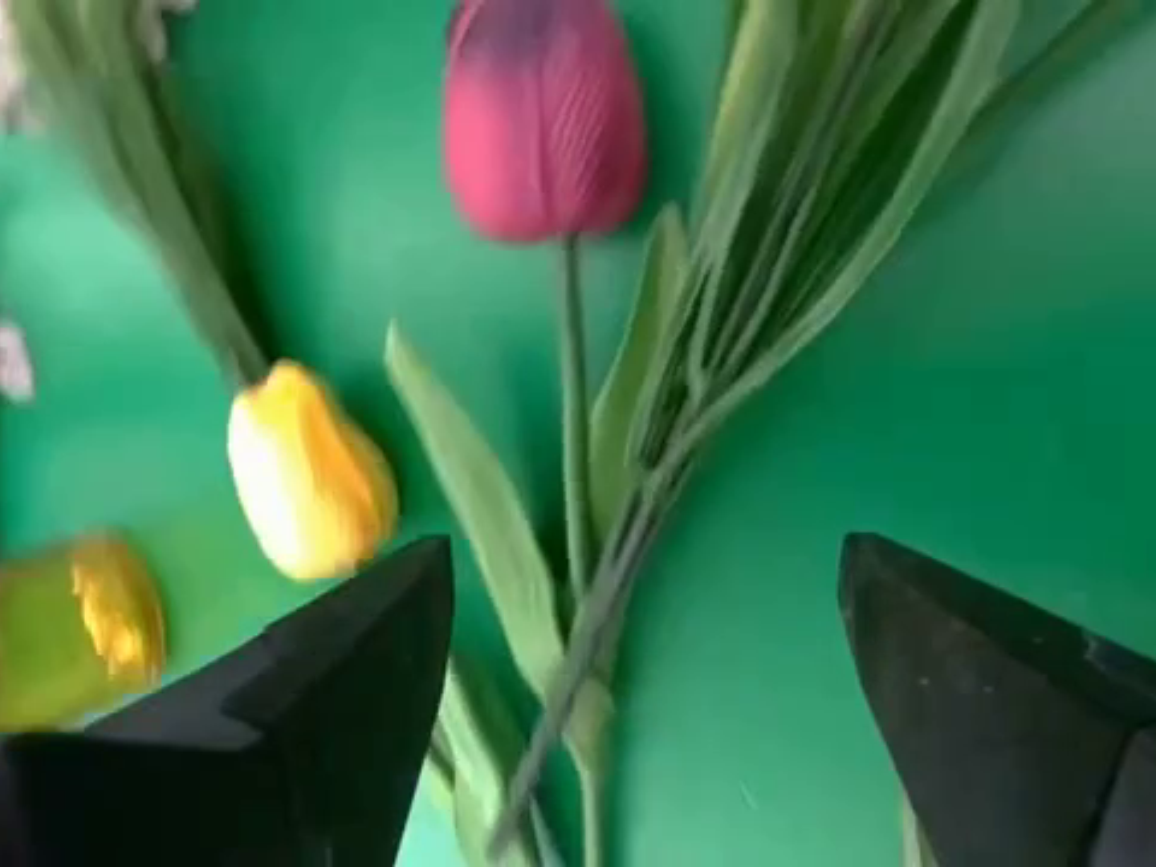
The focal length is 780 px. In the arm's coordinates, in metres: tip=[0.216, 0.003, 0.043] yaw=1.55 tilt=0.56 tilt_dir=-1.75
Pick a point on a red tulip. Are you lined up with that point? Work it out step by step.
Red tulip: at (545, 121)
Where the gripper would land: (756, 478)
Offset right in the picture ≈ -0.029 m
Offset up in the picture ≈ 0.060 m
Picture right, in the arm's axes = (cos(yaw), sin(yaw)) = (cos(1.55), sin(1.55)) = (0.021, 1.000)
Picture up, in the arm's axes = (-sin(yaw), cos(yaw)) = (-1.000, 0.021)
Move = offset right × picture right + offset up × picture up = -0.029 × (0.021, 1.000) + 0.060 × (-1.000, 0.021) = (-0.061, -0.028) m
New position = tip + move = (0.216, 0.003) + (-0.061, -0.028) = (0.155, -0.025) m
Distance to move = √((-0.061)² + (-0.028)²) = 0.067 m
Lined up (within 0.02 m)? 0.067 ≥ 0.02, so no
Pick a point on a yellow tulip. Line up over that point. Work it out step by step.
Yellow tulip: at (309, 470)
Where the gripper would land: (756, 478)
Offset right in the picture ≈ -0.097 m
Offset up in the picture ≈ -0.010 m
Picture right, in the arm's axes = (cos(yaw), sin(yaw)) = (cos(1.55), sin(1.55)) = (0.021, 1.000)
Picture up, in the arm's axes = (-sin(yaw), cos(yaw)) = (-1.000, 0.021)
Move = offset right × picture right + offset up × picture up = -0.097 × (0.021, 1.000) + (-0.010) × (-1.000, 0.021) = (0.008, -0.097) m
New position = tip + move = (0.216, 0.003) + (0.008, -0.097) = (0.224, -0.094) m
Distance to move = √(0.008² + (-0.097)²) = 0.097 m
Lined up before the move (within 0.02 m)? 0.097 ≥ 0.02, so no
